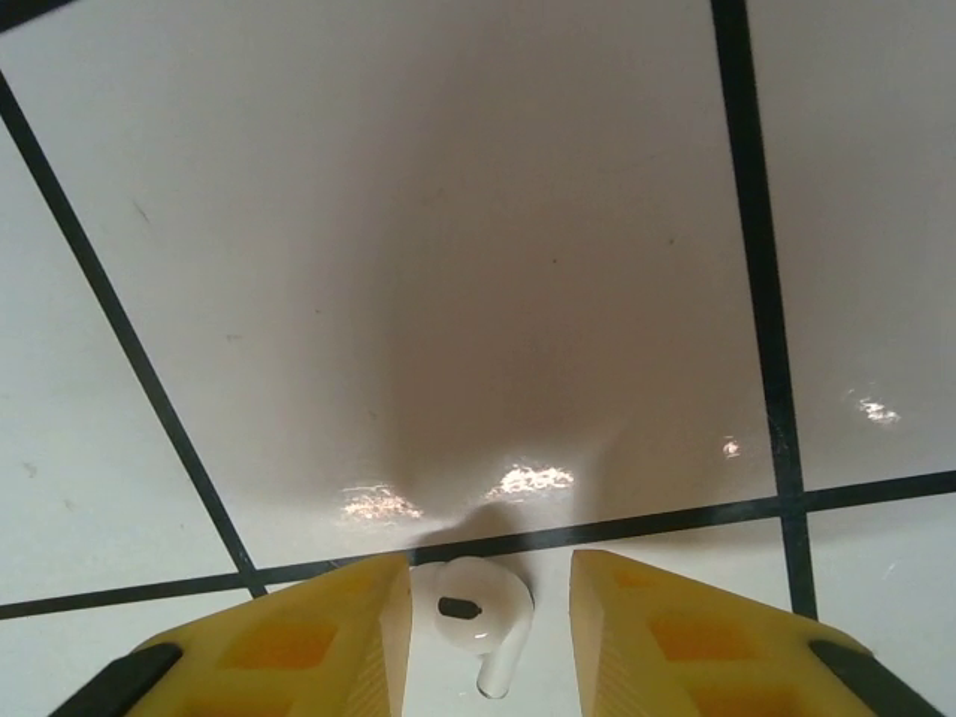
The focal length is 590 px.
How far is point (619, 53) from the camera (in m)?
0.073
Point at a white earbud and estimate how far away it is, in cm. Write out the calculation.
Location: (483, 605)
Endpoints: (448, 640), (526, 587)
Size in the image = sqrt((526 - 448)^2 + (640 - 587)^2) = 94 px
Real size: about 1.6 cm
Depth = focal length * real size / size in the image = 590 * 1.6 / 94 = 10.0 cm
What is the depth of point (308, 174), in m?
0.084
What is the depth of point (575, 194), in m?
0.080
